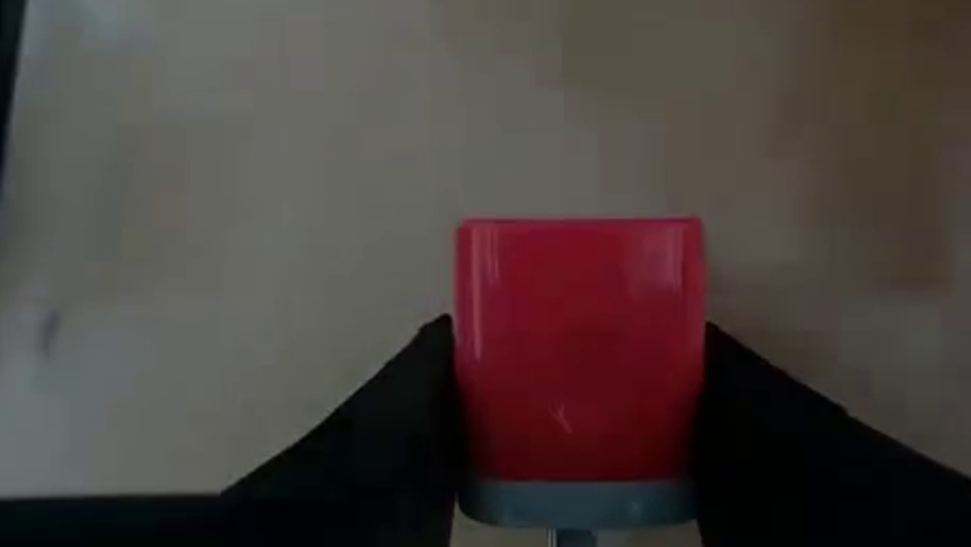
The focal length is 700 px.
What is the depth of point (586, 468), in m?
0.09
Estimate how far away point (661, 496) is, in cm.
8.9
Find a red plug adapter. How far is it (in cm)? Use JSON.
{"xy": [579, 365], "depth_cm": 8.8}
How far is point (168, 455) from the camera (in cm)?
14.8
